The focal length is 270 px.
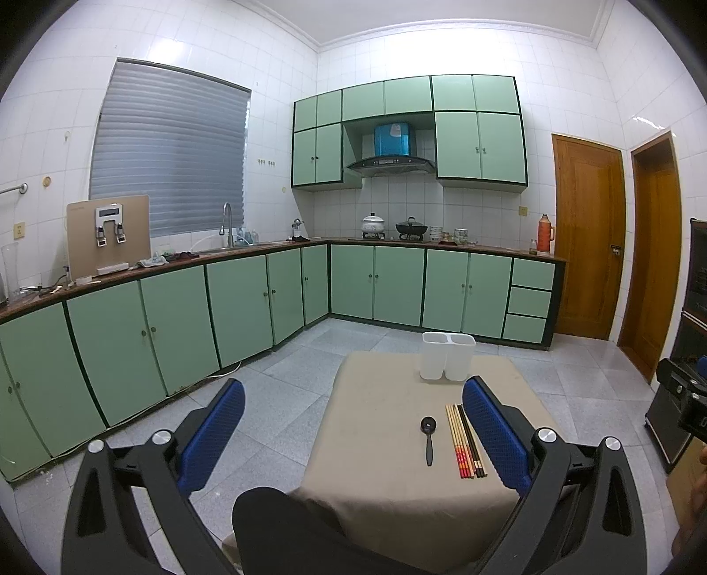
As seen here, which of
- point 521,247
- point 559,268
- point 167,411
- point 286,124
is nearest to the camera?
point 167,411

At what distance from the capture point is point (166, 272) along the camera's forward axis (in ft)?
3.88

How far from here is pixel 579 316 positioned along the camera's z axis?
2051mm

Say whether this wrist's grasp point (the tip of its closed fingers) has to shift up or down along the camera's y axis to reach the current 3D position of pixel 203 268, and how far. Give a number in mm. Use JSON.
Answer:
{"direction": "up", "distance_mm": 227}

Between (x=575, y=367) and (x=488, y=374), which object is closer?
(x=488, y=374)

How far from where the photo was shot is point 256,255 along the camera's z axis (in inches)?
68.78

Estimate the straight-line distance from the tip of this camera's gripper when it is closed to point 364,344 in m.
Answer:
2.07

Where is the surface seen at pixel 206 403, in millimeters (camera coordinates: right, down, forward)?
(-842, 584, 1316)

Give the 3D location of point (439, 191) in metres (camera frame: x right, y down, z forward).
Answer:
(0.860, -1.098, 2.471)

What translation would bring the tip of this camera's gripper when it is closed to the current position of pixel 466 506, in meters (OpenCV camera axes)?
(0.196, 0.321, 0.209)

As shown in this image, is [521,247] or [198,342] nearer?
[198,342]

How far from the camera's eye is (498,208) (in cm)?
223.7

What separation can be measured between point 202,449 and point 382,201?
2939mm

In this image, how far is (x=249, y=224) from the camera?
2.32 m

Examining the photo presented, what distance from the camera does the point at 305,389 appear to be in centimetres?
155.0

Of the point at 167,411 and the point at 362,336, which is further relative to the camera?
the point at 362,336

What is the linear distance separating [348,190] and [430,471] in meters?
2.96

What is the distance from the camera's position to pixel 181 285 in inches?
50.38

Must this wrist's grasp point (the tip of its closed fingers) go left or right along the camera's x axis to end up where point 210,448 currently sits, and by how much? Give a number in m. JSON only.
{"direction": "left", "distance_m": 0.055}

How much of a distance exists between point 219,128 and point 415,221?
1.99 metres

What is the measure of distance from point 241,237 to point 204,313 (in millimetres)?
1017

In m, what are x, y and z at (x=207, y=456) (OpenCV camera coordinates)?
(-0.055, 0.059, 0.080)

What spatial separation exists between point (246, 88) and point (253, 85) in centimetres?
11.7

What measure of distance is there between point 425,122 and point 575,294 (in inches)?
88.07

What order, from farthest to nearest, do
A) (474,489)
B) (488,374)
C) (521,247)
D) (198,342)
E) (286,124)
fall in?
(286,124) > (521,247) > (198,342) > (488,374) > (474,489)

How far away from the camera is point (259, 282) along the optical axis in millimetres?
1808

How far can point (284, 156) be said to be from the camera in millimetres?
2540
